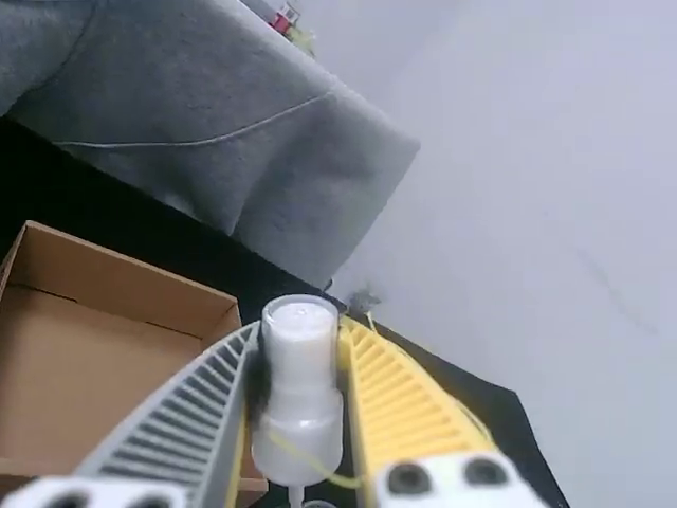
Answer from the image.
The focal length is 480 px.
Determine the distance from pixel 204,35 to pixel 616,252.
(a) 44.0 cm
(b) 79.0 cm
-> b
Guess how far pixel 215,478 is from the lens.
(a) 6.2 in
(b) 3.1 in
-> b
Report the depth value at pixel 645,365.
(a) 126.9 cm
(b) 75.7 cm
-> b
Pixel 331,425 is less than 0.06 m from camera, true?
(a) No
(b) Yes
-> a
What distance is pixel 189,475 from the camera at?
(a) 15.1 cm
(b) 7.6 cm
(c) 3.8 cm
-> b
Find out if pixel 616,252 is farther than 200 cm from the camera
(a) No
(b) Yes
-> a
